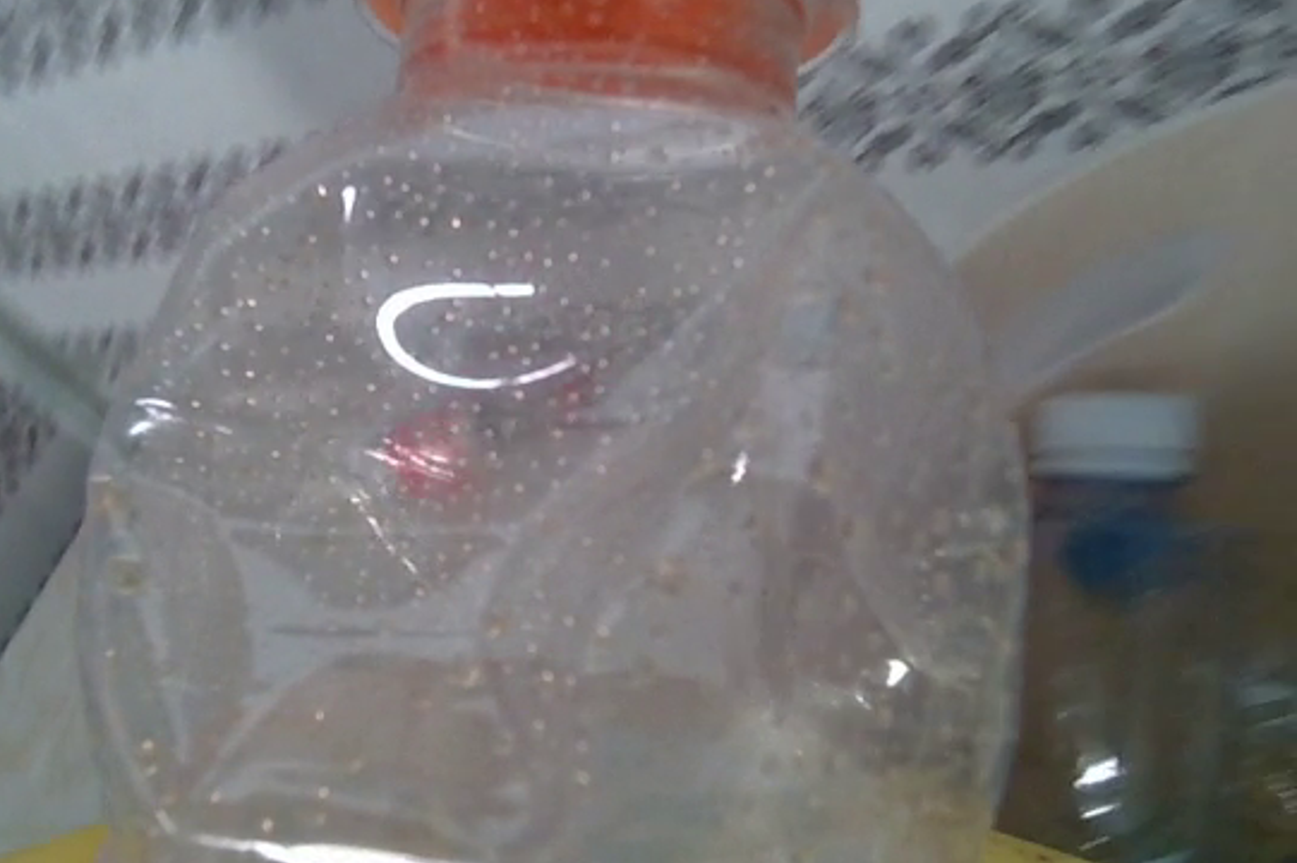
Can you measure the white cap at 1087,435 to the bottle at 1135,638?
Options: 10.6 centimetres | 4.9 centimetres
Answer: 4.9 centimetres
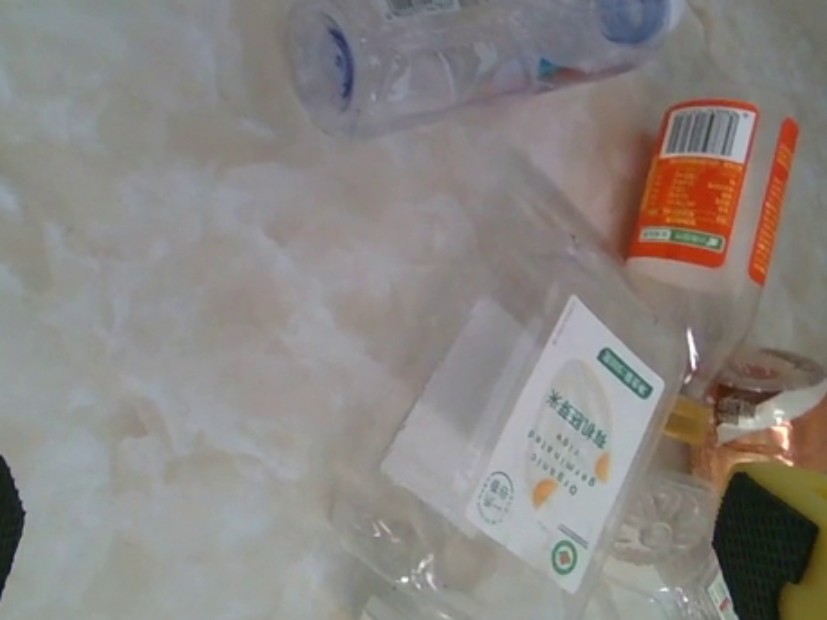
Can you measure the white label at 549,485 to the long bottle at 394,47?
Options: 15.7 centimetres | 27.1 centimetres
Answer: 15.7 centimetres
